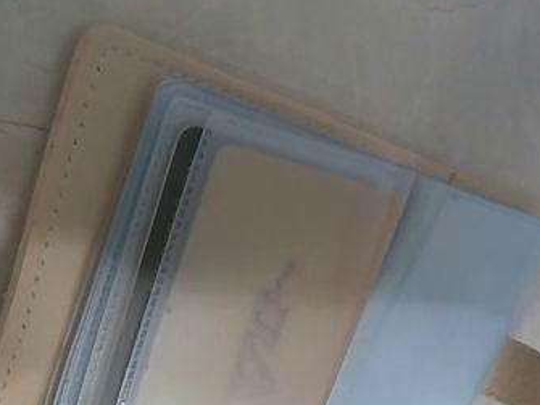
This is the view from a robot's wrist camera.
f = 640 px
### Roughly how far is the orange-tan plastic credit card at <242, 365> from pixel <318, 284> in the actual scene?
2.4 centimeters

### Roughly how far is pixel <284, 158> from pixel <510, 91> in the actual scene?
8.2 centimeters

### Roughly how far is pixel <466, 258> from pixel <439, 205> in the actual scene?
2.7 centimeters

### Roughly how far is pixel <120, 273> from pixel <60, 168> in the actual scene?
2.1 centimeters

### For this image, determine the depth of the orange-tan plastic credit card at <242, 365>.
13.2 centimeters

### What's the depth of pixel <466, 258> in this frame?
18.0 centimeters

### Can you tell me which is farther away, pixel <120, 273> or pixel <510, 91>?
pixel <510, 91>

